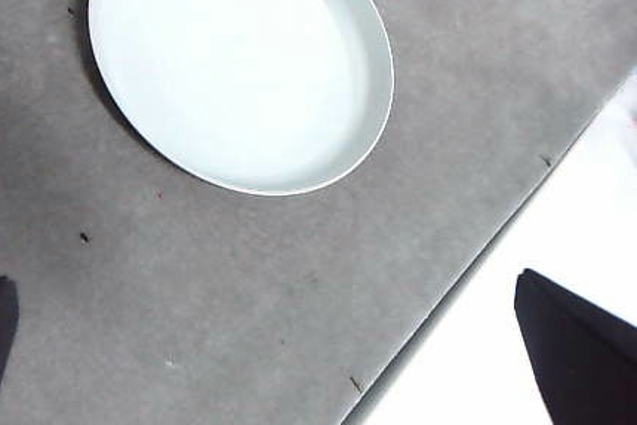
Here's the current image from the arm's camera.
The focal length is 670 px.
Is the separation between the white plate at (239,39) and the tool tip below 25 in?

yes

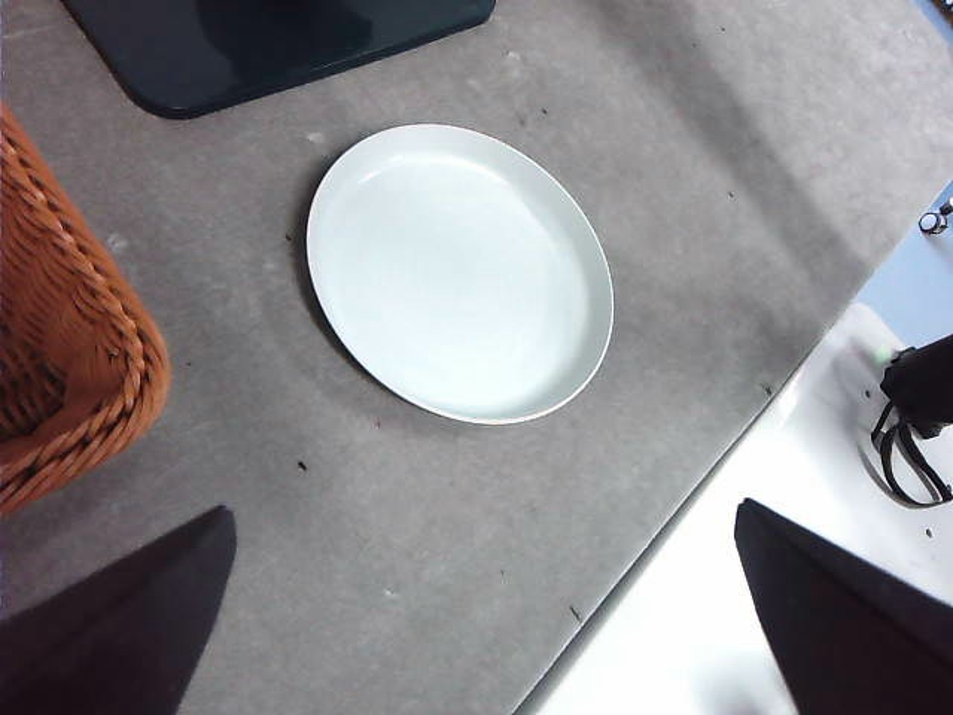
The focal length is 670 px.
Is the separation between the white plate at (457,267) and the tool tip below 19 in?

yes

